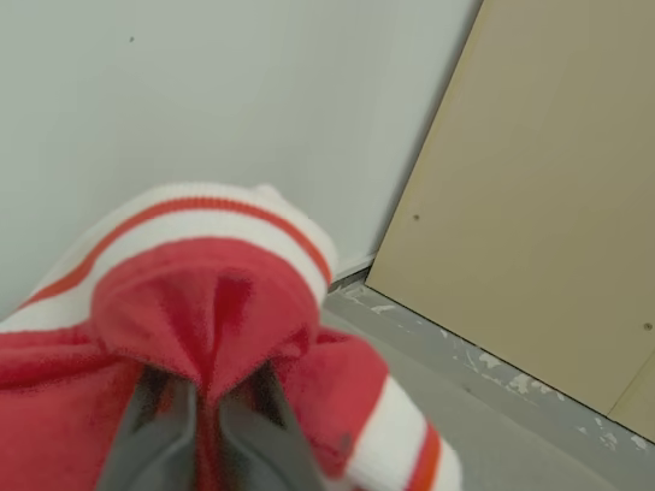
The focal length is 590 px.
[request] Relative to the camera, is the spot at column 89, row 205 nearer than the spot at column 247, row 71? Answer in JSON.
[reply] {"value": true}
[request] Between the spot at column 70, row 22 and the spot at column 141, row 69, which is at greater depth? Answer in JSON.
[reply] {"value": "spot at column 141, row 69"}
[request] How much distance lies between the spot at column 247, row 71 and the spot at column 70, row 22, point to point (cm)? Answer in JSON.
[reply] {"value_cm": 31.7}
